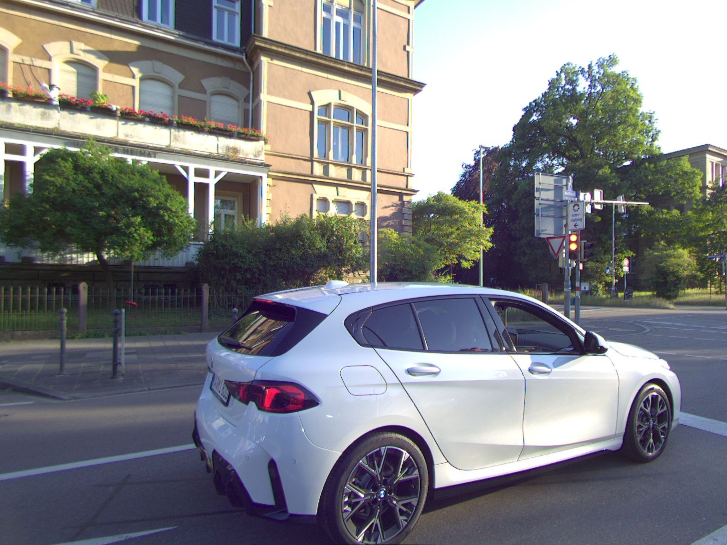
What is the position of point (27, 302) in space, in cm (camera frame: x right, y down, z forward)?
(-984, 86, 1367)

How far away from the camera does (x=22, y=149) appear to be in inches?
563

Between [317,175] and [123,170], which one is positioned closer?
[123,170]

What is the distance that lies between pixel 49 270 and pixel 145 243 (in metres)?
4.68

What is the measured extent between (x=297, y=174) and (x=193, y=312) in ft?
24.9

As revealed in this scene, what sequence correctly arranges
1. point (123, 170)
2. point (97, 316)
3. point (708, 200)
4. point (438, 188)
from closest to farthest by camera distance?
point (97, 316), point (123, 170), point (438, 188), point (708, 200)

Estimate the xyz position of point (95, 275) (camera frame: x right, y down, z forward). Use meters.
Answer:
(-8.69, 0.09, 15.05)

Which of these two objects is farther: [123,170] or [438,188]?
[438,188]

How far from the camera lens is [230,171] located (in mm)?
18042

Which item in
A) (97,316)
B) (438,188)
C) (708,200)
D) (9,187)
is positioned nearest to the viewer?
(97,316)

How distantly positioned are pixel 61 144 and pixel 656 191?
58.6 metres

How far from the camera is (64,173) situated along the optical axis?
12070 mm

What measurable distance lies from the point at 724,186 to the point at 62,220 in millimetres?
47304

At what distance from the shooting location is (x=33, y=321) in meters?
11.5

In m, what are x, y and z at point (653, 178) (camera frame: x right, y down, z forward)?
(30.53, -9.51, 45.59)

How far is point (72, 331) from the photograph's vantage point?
1142cm

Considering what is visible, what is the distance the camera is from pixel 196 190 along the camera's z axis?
61.0 feet

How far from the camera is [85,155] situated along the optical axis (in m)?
12.6

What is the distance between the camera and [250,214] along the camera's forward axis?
1897 cm

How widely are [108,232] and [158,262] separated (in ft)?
15.5

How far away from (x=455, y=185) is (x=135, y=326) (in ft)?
191

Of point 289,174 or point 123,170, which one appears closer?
point 123,170

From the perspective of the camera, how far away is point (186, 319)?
13.3 m
